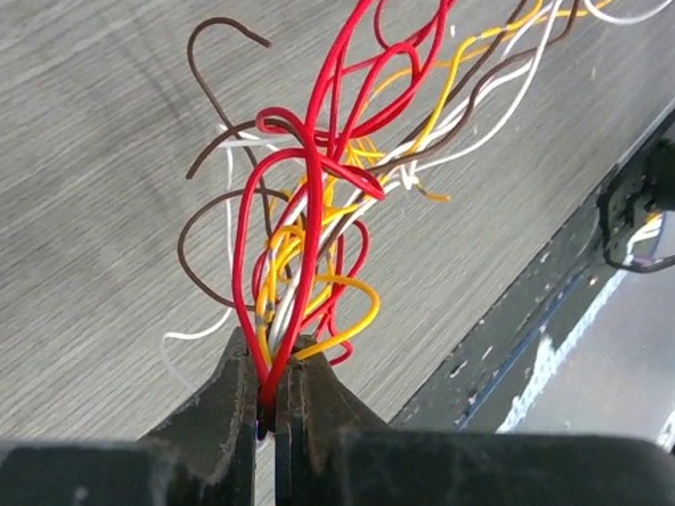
**How far does the surface at 524,130 sit from the surface at 613,408?
a) 16.2 inches
b) 8.0 inches
c) 3.9 inches**
a)

**How far does the surface at 57,263 sit from the surface at 358,43?
a) 14.5 inches
b) 6.6 inches
c) 3.0 inches
d) 1.4 inches**
b)

**How far does the surface at 36,16 sit from the surface at 554,303?
a) 17.0 inches
b) 36.3 inches**
a)

**Camera distance of the surface at 613,408?
a) 26.1 inches
b) 53.8 inches**
a)

**nearer the camera? the surface at 554,303 or the surface at 358,43
a) the surface at 554,303
b) the surface at 358,43**
b)

